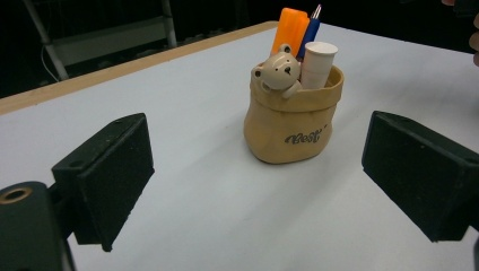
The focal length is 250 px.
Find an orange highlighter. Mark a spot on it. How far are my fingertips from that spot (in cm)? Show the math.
Where the fingertips would meet: pixel (261, 139), depth ~ 11.2 cm
Orange highlighter: pixel (293, 23), depth ~ 19.9 cm
Ahead = object depth - fingertip depth = 19.9 - 11.2 = 8.7 cm
Right of the fingertips ~ 3.4 cm
Down from the fingertips ~ -9.3 cm
Distance = sqrt(ahead**2 + right**2 + down**2) = sqrt(8.7**2 + 3.4**2 + (-9.3)**2) = 13.2 cm
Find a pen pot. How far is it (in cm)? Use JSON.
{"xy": [288, 127], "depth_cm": 20.4}
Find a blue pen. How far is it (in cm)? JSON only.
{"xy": [313, 26], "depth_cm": 22.0}
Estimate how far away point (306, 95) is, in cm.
18.9
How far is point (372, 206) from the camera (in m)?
0.198
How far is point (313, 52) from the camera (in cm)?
19.8
